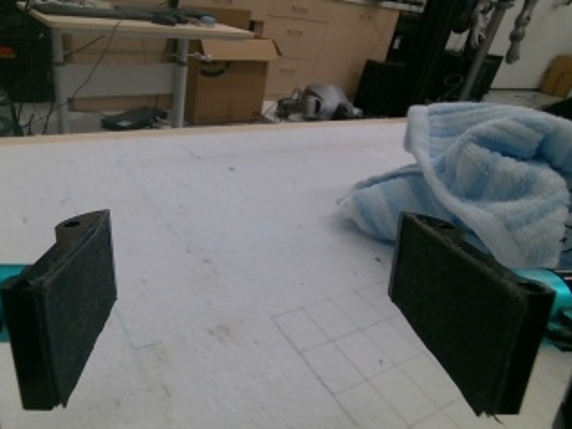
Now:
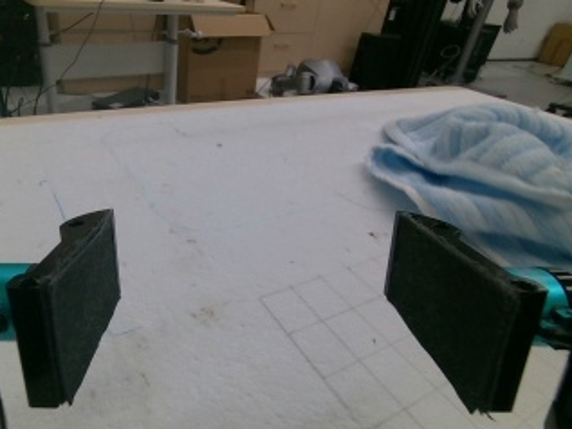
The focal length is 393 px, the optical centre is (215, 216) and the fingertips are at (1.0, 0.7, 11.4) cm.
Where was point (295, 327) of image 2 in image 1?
[305, 346]
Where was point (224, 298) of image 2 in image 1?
[239, 316]
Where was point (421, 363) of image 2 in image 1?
[426, 384]
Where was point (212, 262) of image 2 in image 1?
[226, 281]
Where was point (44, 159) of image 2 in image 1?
[65, 178]
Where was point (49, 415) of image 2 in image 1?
[77, 422]
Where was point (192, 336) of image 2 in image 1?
[209, 351]
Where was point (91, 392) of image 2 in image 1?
[116, 400]
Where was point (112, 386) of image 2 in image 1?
[135, 396]
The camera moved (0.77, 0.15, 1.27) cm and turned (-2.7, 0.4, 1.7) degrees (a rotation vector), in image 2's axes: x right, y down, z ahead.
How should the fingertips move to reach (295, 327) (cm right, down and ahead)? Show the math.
In image 1: (305, 346)
Lens distortion: small
Without the rotation = (305, 346) rotated by (2.7, -0.4, -1.7) degrees = (304, 323)
Disparity in x = 304 - 295 = 9 px, too small to triangulate
Depth ≈ 17.8 cm
Right of the camera = (x - centre x) · depth / focal length = (295 - 215) · 17.8 / 393 = 3.6 cm
Down from the camera = (y - centre y) · depth / focal length = (327 - 216) · 17.8 / 393 = 5.0 cm
From the fingertips = (right, down, depth) - fingertips = (3.6, 5.0, 17.8) - (1.0, 0.7, 11.4) = (2.6, 4.3, 6.4) cm
Between the fingers? no
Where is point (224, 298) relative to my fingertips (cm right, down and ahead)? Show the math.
In image 1: (239, 316)
Lens distortion: small
Without the rotation = (239, 316) rotated by (2.7, -0.4, -1.7) degrees = (239, 296)
Disparity in x = 239 - 224 = 15 px
Pixels from centre = 239 - 215 = 24 px
Depth = (focal length · move right - pixels from centre · move ahead) / disparity = (393 · 0.77 - 24 · 1.27) / 15 = (302.61 - 30.48) / 15 = 272.13 / 15 = 18.1 cm
Right of the camera = (x - centre x) · depth / focal length = (224 - 215) · 18.1 / 393 = 0.4 cm
Down from the camera = (y - centre y) · depth / focal length = (298 - 216) · 18.1 / 393 = 3.8 cm
From the fingertips = (right, down, depth) - fingertips = (0.4, 3.8, 18.1) - (1.0, 0.7, 11.4) = (-0.6, 3.1, 6.7) cm
Between the fingers? no
